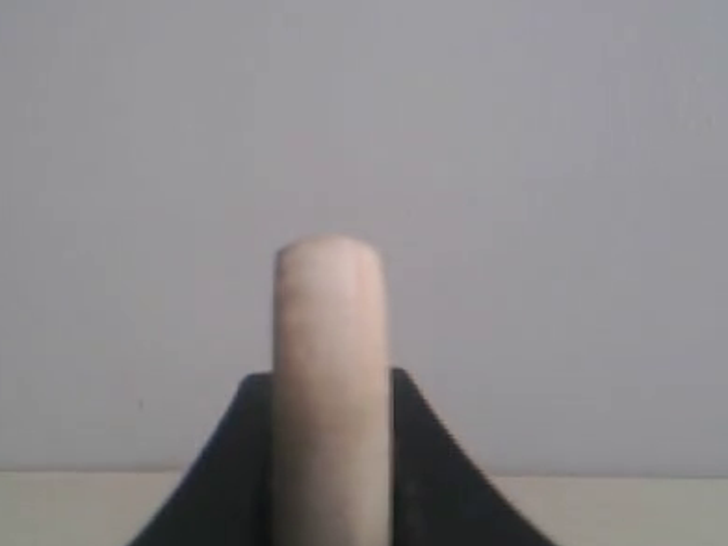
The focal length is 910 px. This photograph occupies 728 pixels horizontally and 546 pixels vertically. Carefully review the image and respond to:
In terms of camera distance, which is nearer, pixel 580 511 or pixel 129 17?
pixel 129 17

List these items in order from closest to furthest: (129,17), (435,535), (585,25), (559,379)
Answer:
(435,535)
(585,25)
(129,17)
(559,379)

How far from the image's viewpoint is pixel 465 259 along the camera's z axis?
0.427m

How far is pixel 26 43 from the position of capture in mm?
410

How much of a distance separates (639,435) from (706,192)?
129 mm

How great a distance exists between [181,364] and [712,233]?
0.871 ft

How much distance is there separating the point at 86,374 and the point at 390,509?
1.408ft

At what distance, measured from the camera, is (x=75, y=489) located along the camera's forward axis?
1.688ft

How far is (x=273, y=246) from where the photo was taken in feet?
1.444

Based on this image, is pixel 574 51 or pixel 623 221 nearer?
pixel 574 51

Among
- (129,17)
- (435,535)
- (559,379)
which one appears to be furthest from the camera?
(559,379)

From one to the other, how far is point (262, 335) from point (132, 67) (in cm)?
14.8

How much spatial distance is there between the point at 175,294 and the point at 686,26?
0.874 ft

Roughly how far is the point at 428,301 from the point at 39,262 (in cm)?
20.0

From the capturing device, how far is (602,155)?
39.3cm

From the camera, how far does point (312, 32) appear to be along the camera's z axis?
15.19 inches

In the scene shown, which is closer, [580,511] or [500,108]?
[500,108]

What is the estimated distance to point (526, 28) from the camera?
37.1 cm

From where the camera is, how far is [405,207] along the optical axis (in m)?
0.419

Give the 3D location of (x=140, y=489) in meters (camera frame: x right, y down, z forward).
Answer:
(-0.122, 0.117, 0.507)

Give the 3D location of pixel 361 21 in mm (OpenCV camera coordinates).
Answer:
(-1, -106, 380)

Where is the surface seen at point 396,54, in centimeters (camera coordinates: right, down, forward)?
(1.4, -9.3, 38.5)

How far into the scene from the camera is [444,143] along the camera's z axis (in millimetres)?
401
